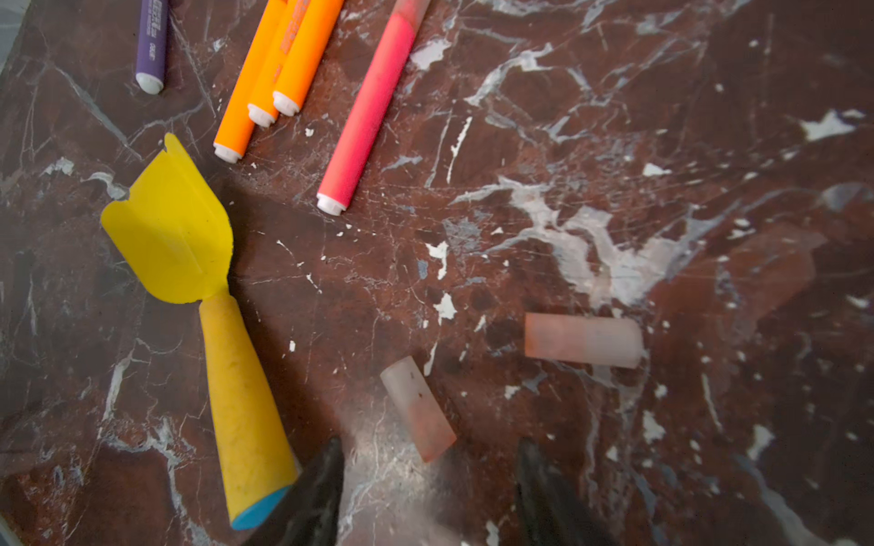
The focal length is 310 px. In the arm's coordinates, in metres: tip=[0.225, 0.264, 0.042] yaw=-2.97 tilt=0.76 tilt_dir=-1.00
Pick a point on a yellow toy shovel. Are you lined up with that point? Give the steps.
Yellow toy shovel: pixel (168, 228)
Going straight down, the gripper lands at: (445, 430)
Error right in the image ~ -0.171 m
Error up in the image ~ 0.098 m
Image right, in the arm's axes = (cos(yaw), sin(yaw)) = (cos(-2.97), sin(-2.97)) = (-0.985, -0.171)
Image up, in the arm's axes = (-sin(yaw), cos(yaw)) = (0.171, -0.985)
Move = error right * image right + error up * image up = -0.171 * (-0.985, -0.171) + 0.098 * (0.171, -0.985) = (0.185, -0.067) m
New position = tip + move = (0.225, 0.264) + (0.185, -0.067) = (0.410, 0.197) m
Distance to move = sqrt(0.185**2 + (-0.067)**2) = 0.197 m
Lined up (within 0.02 m)? 0.197 >= 0.02, so no
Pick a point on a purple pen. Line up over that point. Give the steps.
Purple pen: pixel (153, 17)
Going straight down, the gripper lands at: (445, 430)
Error right in the image ~ -0.228 m
Error up in the image ~ 0.268 m
Image right, in the arm's axes = (cos(yaw), sin(yaw)) = (cos(-2.97), sin(-2.97)) = (-0.985, -0.171)
Image up, in the arm's axes = (-sin(yaw), cos(yaw)) = (0.171, -0.985)
Move = error right * image right + error up * image up = -0.228 * (-0.985, -0.171) + 0.268 * (0.171, -0.985) = (0.270, -0.225) m
New position = tip + move = (0.225, 0.264) + (0.270, -0.225) = (0.495, 0.039) m
Distance to move = sqrt(0.270**2 + (-0.225)**2) = 0.351 m
Lined up to begin with (within 0.02 m)? 0.351 >= 0.02, so no
